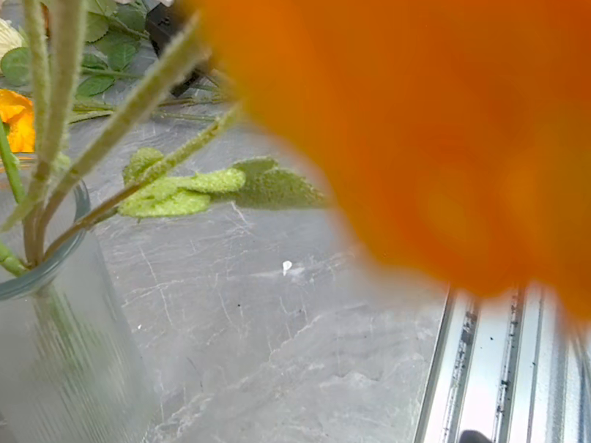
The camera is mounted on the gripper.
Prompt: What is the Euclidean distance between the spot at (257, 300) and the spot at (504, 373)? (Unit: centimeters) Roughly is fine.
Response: approx. 18 cm

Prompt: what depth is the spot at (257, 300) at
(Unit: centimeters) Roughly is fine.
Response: approx. 40 cm

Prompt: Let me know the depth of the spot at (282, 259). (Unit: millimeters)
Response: approx. 422 mm

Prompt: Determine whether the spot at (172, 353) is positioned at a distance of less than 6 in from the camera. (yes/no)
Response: no

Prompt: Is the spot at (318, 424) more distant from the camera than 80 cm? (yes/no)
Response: no

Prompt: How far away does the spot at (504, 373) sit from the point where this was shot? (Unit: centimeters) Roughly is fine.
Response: approx. 39 cm

